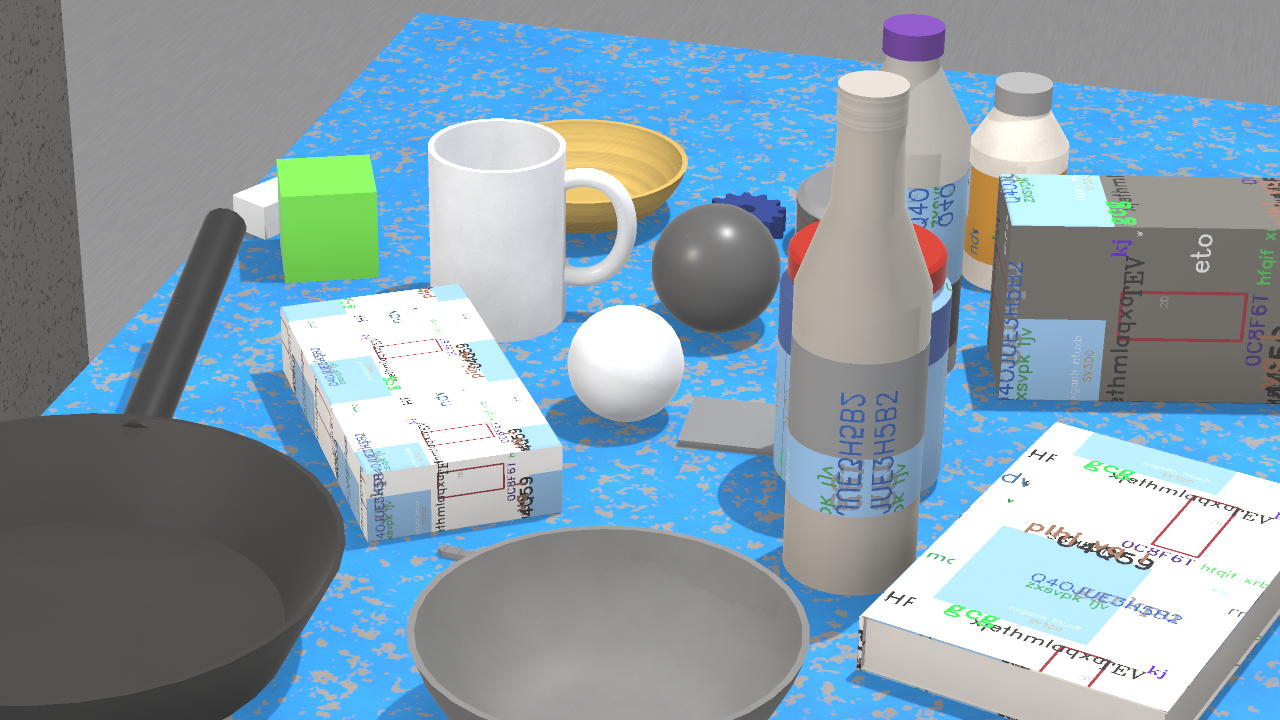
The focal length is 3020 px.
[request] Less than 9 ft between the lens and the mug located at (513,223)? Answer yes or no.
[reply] yes
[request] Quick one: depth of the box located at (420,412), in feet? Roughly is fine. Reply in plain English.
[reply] The box located at (420,412) sits about 5 ft away.
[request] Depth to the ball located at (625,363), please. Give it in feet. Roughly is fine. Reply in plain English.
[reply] About 5 ft.
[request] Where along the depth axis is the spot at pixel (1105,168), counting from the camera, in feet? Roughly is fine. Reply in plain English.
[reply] Approximately 6 ft.
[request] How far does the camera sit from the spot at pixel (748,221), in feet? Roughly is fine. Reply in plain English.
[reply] Maybe 5 ft.
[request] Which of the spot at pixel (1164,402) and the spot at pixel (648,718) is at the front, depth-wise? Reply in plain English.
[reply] The spot at pixel (648,718) is the nearer one.
